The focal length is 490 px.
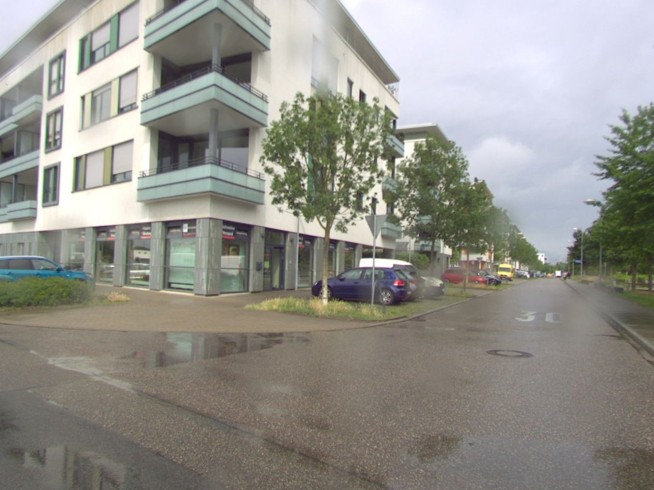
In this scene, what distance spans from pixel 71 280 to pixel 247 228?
24.8 ft

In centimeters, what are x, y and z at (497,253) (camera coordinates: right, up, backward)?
(1969, -95, -5753)

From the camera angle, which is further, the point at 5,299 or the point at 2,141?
the point at 2,141

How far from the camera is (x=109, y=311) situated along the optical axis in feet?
47.1

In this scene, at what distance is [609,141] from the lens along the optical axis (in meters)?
26.6

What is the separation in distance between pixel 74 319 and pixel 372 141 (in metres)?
9.61

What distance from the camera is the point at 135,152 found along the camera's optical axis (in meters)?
23.7

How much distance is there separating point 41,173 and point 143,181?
48.8ft

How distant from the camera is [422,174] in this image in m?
27.4

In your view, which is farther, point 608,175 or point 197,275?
point 608,175

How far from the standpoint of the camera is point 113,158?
25.5 metres

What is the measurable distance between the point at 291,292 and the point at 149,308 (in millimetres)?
10777

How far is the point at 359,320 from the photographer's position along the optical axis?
1392 centimetres

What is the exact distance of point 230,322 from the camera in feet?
42.4

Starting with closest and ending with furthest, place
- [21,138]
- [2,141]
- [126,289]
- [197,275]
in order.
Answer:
[197,275] → [126,289] → [21,138] → [2,141]

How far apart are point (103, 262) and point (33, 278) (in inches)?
446

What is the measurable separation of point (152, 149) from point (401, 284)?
13.2 metres

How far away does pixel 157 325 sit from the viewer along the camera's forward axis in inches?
479

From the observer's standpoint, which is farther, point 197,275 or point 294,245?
point 294,245

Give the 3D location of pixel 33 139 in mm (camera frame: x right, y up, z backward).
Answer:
(-23311, 8177, -37753)

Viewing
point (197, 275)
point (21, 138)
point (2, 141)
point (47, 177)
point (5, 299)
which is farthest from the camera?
point (2, 141)

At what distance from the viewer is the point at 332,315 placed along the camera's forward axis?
14.5 m

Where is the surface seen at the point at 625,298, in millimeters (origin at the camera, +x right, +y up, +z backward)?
(17148, -2965, -28895)
